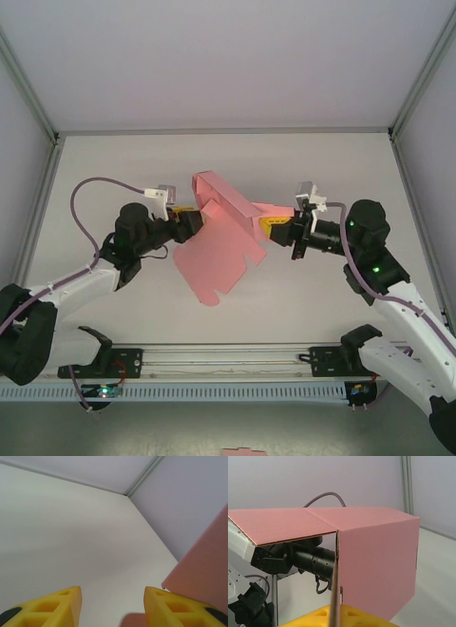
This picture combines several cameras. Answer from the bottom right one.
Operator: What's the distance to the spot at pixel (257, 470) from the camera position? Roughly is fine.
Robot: That's 0.61 m.
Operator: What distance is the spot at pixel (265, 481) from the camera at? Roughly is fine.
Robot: Roughly 0.63 m.
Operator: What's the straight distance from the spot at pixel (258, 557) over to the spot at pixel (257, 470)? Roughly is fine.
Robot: Straight line: 0.42 m.
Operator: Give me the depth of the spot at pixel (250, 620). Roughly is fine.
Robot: That's 0.45 m.
